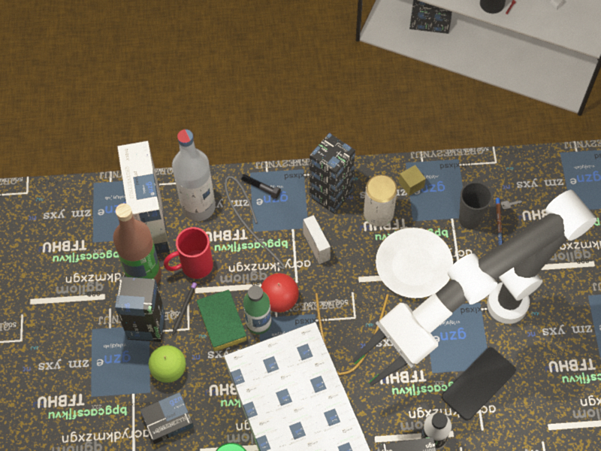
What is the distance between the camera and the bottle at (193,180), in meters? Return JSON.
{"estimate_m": 2.37}

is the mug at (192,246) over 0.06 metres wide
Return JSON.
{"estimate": true}

